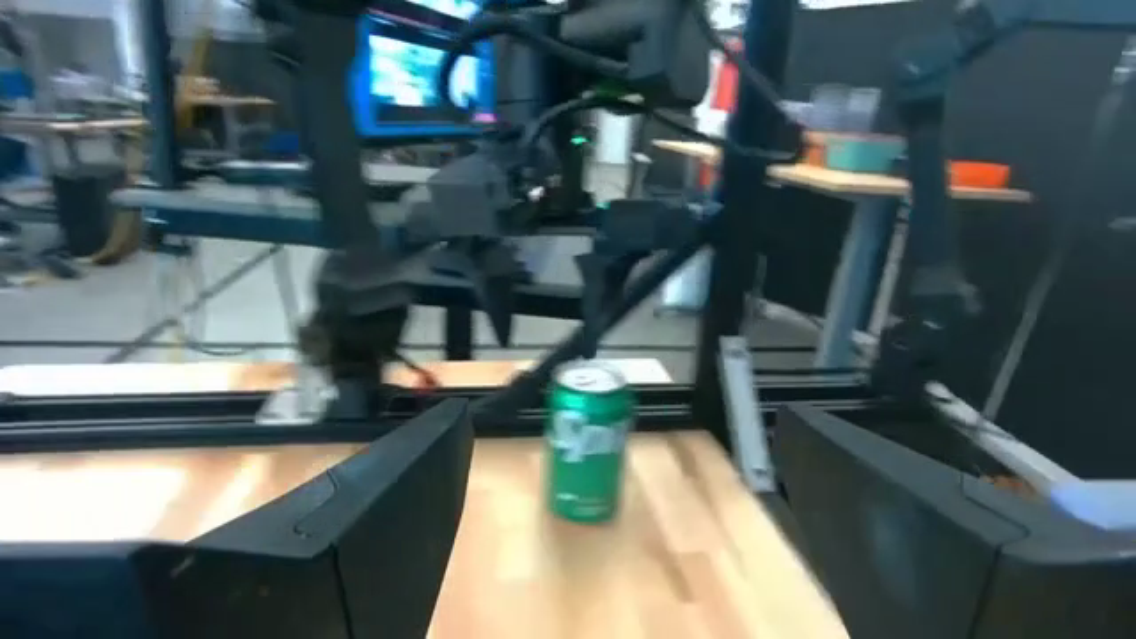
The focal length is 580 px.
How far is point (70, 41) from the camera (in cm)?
399.7
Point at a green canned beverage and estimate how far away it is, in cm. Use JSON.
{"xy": [590, 398], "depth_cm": 41.8}
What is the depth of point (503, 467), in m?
0.53
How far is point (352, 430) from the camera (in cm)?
54.2
